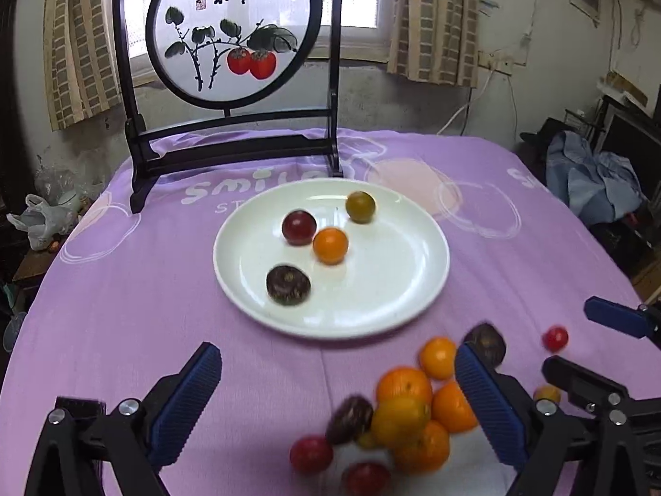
- width (the olive-green tomato at pixel x=360, y=206) (centimetres): 3.8
- dist the purple cloth at pixel x=149, y=285 to the black stand at pixel x=234, y=32 (centimetres): 36.5
- the dark brown round fruit breadth (centimetres): 4.3
- farther from lens, the olive-green tomato at pixel x=360, y=206 or the dark brown round fruit: olive-green tomato
- the orange tomato at pixel x=330, y=246 aperture needed (centimetres): 3.8
- depth to the dark red tomato at pixel x=300, y=225 (centimetres): 32.4
